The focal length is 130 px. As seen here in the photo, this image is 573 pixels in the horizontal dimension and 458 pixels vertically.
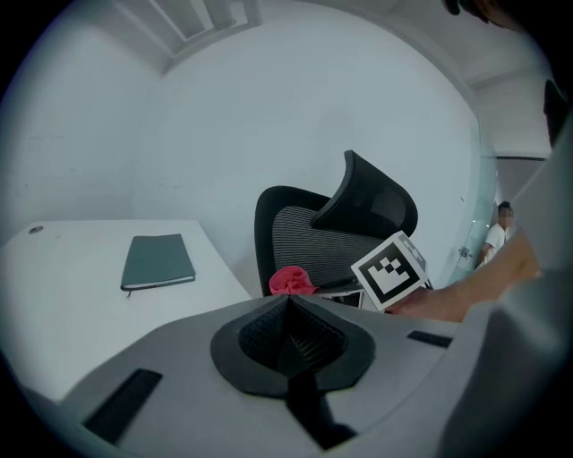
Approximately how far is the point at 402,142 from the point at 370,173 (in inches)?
23.55

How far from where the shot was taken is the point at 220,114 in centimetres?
47.9

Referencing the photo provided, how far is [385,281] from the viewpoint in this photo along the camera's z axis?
0.405ft

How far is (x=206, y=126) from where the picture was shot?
1.605 feet

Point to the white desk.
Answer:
(64, 312)

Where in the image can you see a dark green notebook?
(158,261)

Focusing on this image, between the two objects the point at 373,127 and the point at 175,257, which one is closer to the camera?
the point at 175,257

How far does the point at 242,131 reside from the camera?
509mm

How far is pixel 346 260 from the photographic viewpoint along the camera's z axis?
0.325 meters

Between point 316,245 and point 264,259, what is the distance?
119 millimetres

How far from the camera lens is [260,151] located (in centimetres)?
53.7

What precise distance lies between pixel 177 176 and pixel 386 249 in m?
0.826

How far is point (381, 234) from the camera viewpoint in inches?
13.61

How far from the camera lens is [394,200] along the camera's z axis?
0.312 meters

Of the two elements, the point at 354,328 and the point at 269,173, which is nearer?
the point at 354,328

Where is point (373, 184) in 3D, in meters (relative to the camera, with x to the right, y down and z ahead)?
(0.207, -0.105, 0.285)

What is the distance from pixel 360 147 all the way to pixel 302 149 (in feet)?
0.930

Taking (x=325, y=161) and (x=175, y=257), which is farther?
(x=325, y=161)

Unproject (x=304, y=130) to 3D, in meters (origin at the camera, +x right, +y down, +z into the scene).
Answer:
(0.075, -0.434, 0.517)
